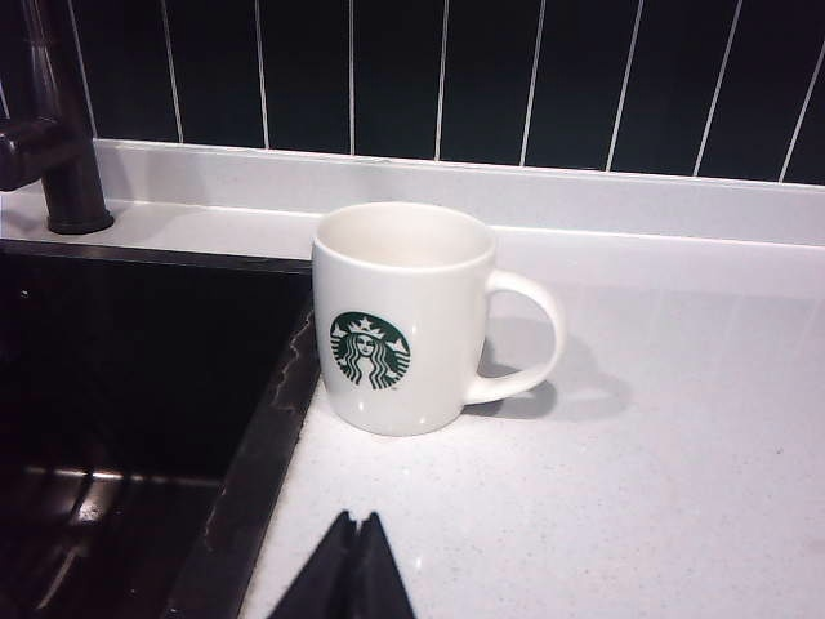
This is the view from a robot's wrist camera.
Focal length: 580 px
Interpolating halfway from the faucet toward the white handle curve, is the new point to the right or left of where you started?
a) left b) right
b

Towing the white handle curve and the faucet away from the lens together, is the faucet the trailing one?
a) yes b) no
b

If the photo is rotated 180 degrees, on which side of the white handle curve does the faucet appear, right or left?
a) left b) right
b

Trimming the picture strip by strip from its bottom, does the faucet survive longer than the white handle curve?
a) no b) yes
b

